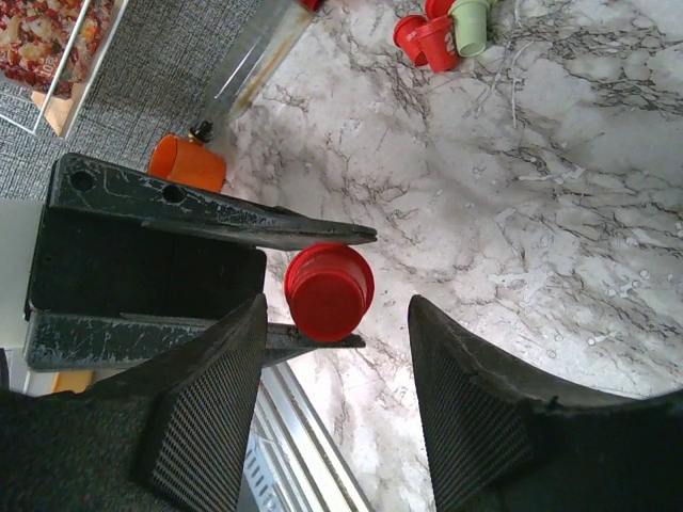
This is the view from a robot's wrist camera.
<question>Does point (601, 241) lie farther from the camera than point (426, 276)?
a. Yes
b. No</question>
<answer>b</answer>
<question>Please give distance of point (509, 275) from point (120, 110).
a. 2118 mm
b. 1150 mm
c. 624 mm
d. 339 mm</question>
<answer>c</answer>
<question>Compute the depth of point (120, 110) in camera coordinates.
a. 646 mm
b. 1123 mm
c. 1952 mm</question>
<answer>a</answer>
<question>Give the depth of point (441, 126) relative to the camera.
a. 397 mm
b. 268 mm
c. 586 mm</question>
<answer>a</answer>
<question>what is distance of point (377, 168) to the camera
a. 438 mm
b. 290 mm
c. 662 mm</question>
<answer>a</answer>
